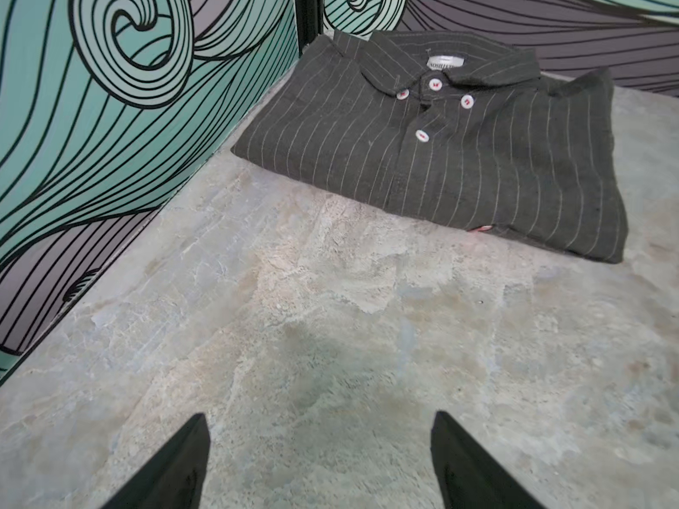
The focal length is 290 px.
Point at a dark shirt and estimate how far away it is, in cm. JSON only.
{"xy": [449, 148], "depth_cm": 22.7}
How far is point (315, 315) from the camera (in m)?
0.20
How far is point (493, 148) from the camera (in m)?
0.23
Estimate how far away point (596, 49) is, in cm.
32.3
